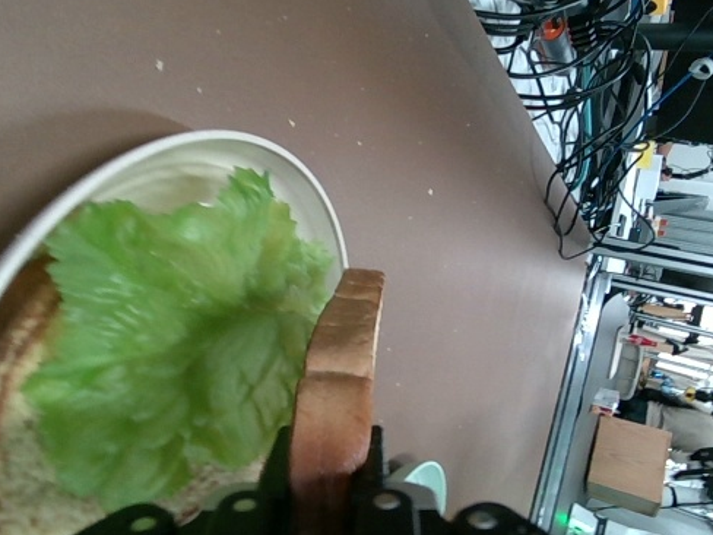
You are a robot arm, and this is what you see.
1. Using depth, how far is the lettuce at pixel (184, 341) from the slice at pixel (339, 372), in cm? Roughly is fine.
My estimate is 8 cm.
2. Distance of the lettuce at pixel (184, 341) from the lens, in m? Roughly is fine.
Roughly 0.20 m from the viewpoint.
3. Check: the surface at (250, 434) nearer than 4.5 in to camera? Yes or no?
no
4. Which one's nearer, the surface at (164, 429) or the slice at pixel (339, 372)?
Should be the slice at pixel (339, 372).
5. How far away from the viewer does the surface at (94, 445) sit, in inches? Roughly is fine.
I'd estimate 7 in.
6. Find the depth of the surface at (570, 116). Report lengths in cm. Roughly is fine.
Around 81 cm.
